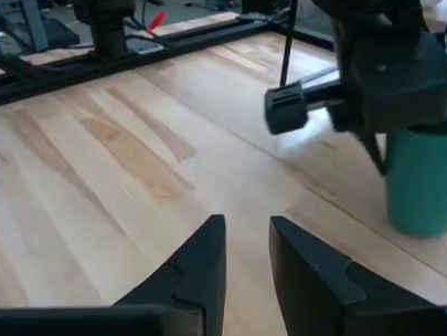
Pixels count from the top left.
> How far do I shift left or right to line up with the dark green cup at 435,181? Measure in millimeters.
153 mm to the right
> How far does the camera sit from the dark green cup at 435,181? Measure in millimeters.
approx. 275 mm
